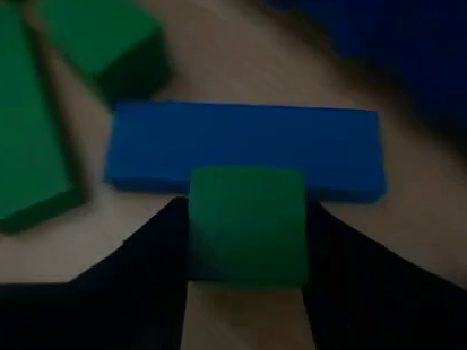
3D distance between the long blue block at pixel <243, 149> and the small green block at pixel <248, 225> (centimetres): 3.4
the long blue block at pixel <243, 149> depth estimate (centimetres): 11.8
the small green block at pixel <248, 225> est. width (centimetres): 2.8
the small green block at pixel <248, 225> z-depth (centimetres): 8.9
